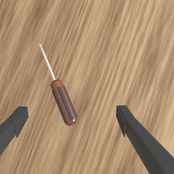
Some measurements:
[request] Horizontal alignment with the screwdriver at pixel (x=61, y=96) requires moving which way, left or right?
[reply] left
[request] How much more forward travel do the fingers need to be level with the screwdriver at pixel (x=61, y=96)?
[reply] 1 inch
